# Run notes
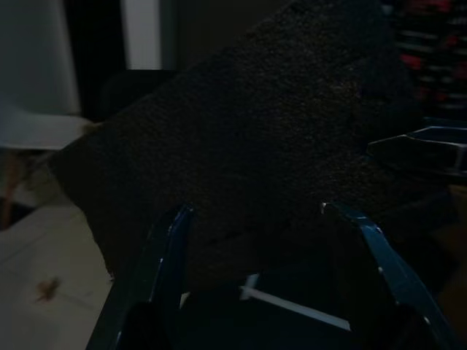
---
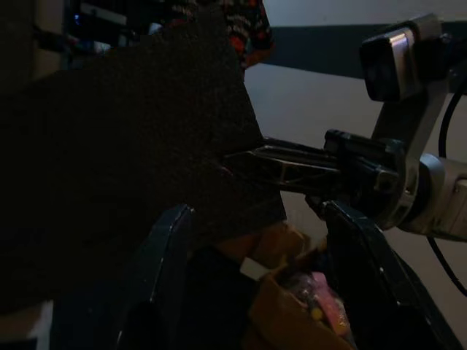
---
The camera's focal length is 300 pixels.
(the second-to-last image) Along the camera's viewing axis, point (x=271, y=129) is 17.6 centimeters out.
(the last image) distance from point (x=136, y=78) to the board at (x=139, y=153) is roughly 4.6 centimeters
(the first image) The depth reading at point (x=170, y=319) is 7.5 centimeters.
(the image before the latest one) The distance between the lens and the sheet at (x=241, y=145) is 18.4 centimeters.
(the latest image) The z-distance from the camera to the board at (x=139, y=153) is 19.2 centimeters.
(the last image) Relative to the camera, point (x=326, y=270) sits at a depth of 95.8 centimeters.
